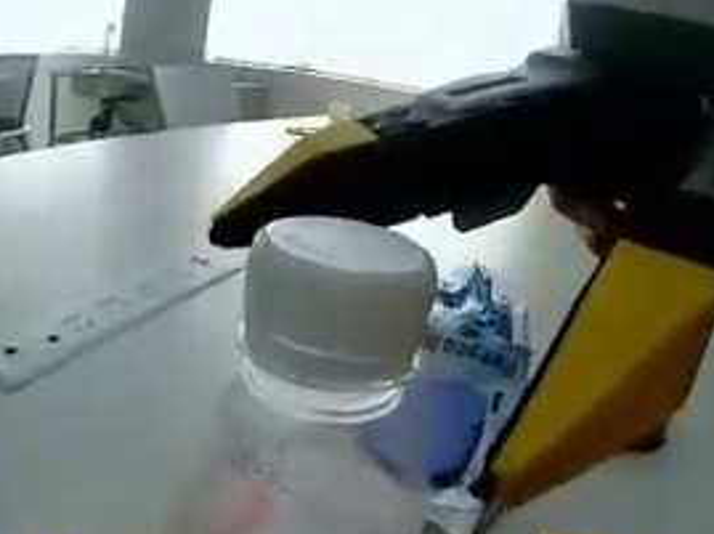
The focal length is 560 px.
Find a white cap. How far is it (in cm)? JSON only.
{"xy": [338, 296], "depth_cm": 8.3}
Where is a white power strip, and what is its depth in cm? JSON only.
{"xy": [43, 349], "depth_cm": 36.3}
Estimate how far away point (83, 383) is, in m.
0.336
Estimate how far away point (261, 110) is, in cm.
274.8
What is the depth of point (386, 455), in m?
0.100
